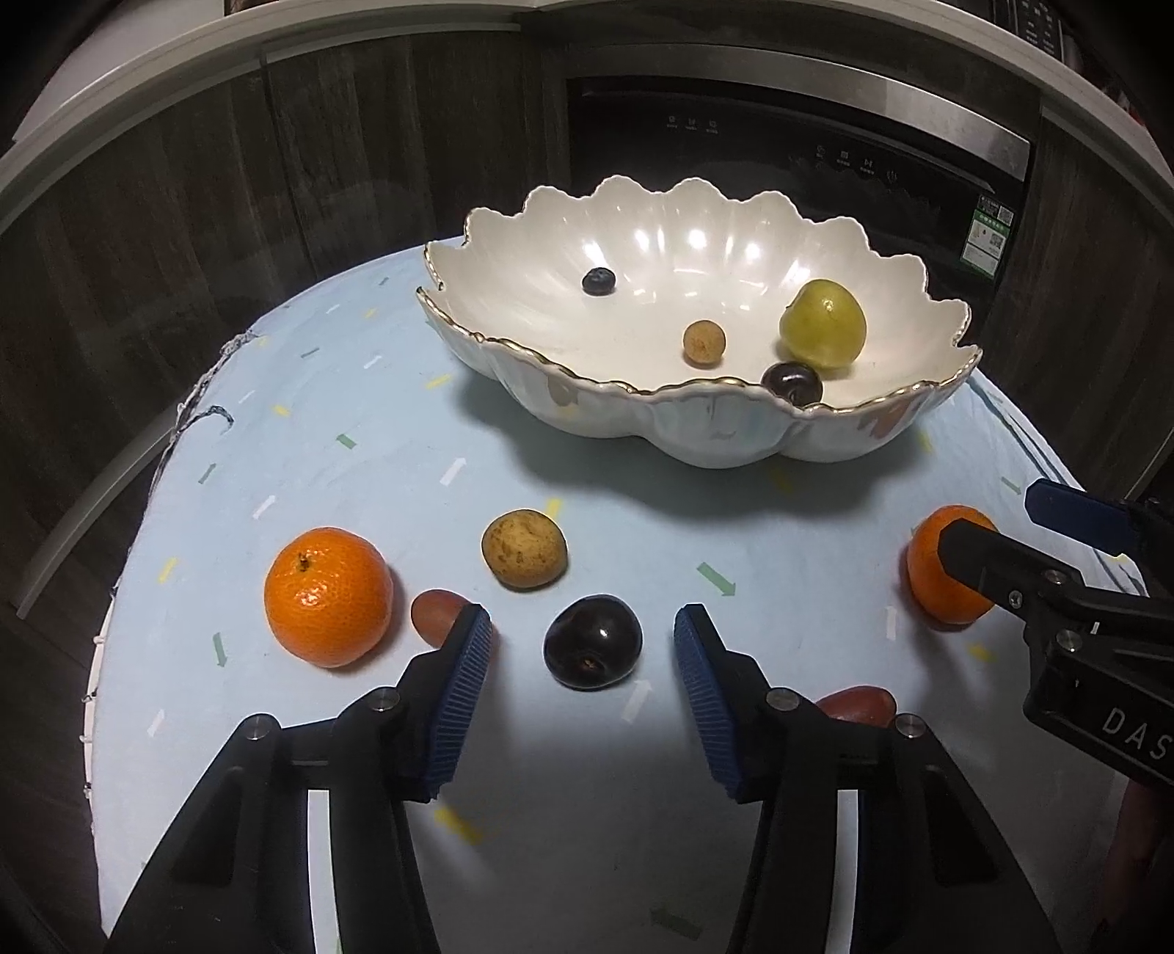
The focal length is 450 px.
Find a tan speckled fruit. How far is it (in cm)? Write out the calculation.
Location: (525, 548)
Edge pixels: (508, 512), (541, 588)
Size in pixels = sqrt((541 - 508)**2 + (588 - 512)**2) = 83 px
Real size ~ 2.7 cm
Depth = focal length * real size / size in pixels = 450 * 2.7 / 83 = 14.6 cm
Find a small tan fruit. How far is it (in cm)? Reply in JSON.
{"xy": [704, 343], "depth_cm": 20.5}
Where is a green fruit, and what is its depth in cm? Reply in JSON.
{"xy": [820, 323], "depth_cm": 18.6}
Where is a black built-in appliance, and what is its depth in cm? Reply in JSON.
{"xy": [807, 141], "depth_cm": 32.7}
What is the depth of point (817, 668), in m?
0.12
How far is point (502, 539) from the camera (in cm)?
13.9
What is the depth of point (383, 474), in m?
0.18
